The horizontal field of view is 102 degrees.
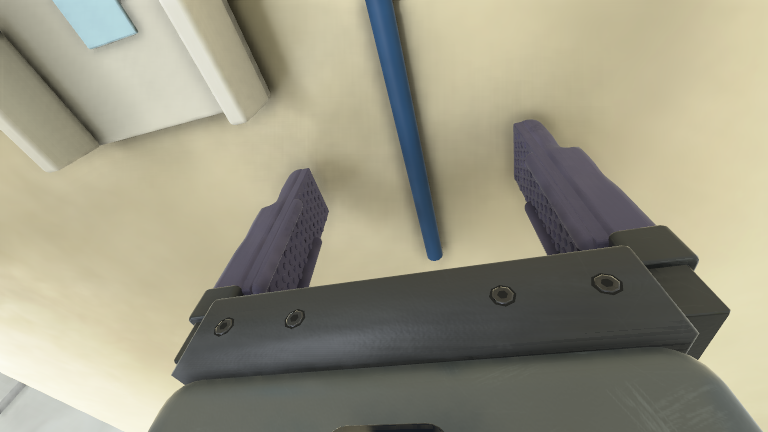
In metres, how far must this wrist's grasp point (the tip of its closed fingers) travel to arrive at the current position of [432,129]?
0.024

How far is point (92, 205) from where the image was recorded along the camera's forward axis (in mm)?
196

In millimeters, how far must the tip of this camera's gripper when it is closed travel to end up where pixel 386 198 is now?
33

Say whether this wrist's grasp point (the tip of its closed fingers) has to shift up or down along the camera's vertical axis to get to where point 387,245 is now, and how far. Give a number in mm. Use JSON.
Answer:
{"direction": "down", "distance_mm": 41}

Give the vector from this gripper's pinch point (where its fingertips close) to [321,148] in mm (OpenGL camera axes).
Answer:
(-45, 14, -11)

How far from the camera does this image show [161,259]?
0.224 m

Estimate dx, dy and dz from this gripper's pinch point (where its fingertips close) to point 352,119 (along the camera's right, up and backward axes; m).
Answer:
(-0.028, 0.026, 0.000)

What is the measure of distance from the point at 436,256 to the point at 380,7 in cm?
13.3

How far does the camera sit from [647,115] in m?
0.143

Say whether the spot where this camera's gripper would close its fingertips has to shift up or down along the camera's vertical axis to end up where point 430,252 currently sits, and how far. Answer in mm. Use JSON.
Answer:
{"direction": "down", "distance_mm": 44}

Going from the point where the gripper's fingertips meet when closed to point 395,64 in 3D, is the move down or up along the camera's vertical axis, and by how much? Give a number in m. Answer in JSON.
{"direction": "up", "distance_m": 0.040}

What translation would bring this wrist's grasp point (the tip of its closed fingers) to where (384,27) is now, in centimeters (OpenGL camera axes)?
(-1.3, 5.0, 3.3)

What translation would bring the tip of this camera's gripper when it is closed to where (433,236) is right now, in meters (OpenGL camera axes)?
(0.016, -0.033, -0.032)

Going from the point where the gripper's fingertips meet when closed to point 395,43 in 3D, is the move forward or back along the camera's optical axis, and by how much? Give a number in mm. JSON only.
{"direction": "back", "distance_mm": 29}

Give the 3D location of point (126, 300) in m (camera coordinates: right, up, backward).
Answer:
(-0.214, -0.070, -0.259)

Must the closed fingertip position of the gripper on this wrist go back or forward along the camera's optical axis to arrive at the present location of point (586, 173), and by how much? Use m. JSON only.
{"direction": "back", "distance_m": 0.057}

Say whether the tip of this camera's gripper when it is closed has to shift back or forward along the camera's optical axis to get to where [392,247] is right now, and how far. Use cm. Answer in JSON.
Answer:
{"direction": "forward", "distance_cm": 5.2}

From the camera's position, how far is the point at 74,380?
1.211ft
